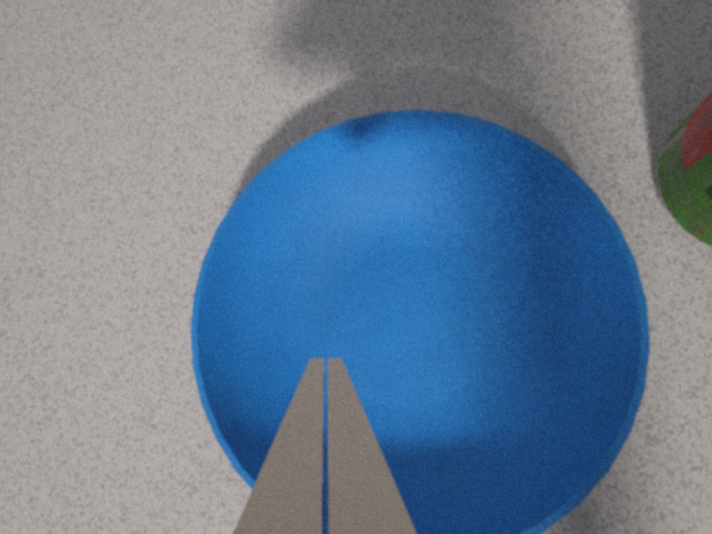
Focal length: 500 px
Operator: How far does the camera sit from the bowl at (430, 315), in centimetres? Round it. Reply in plain English.
Robot: The range from the camera to the bowl at (430, 315) is 25 cm.
Operator: Can you tell how far point (153, 17) is from the camera, in centimetres? Round it. Reply in plain English.
Robot: Relative to the camera, point (153, 17) sits at a depth of 31 cm.
Operator: Distance, the bowl at (430, 315) to point (195, 101), in centimetres? Round it. Reply in plain English.
Robot: Going straight from the bowl at (430, 315) to point (195, 101) covers 19 cm.
